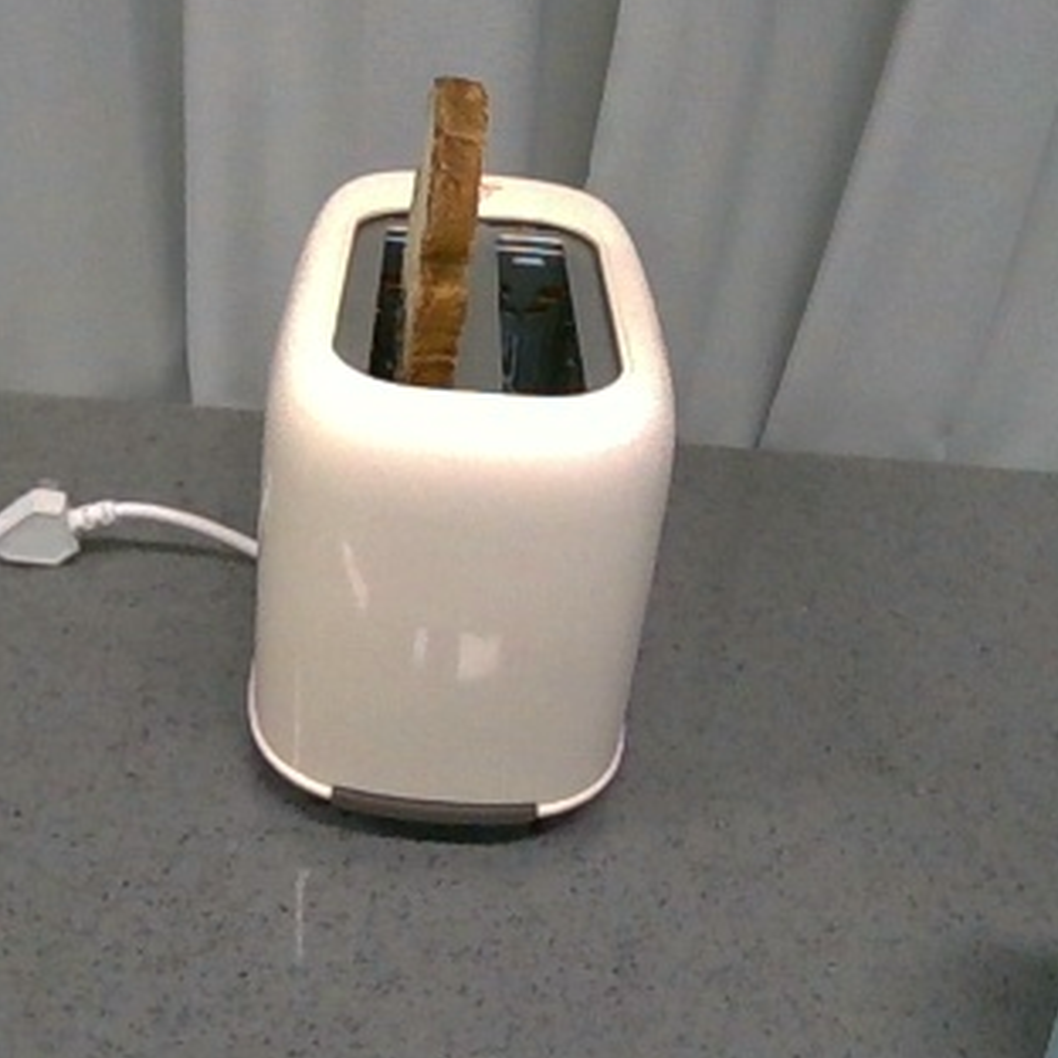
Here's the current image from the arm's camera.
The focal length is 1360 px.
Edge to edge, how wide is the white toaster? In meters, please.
0.124m
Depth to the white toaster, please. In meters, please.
0.415m
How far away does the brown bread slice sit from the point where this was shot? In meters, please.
0.391m
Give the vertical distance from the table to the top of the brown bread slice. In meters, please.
0.239m
